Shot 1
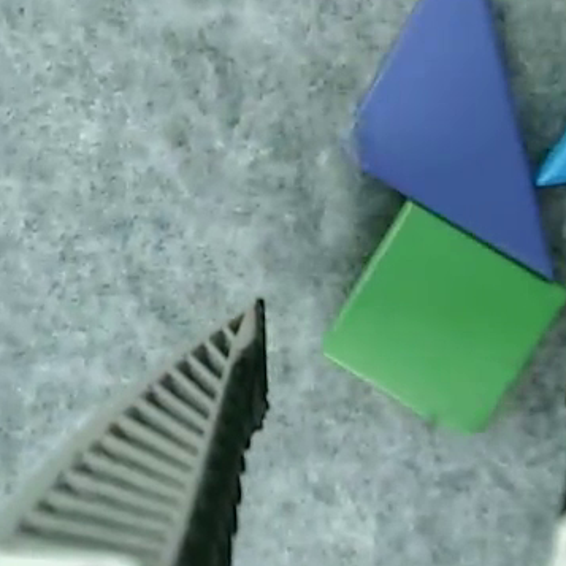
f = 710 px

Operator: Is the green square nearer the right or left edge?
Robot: right
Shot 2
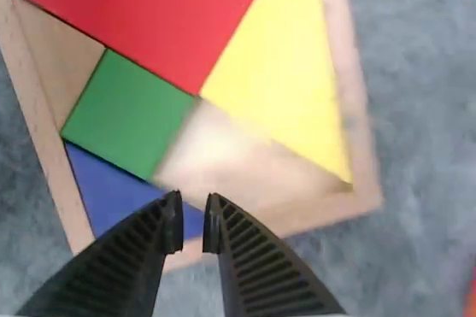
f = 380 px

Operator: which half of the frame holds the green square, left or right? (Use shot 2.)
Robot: left
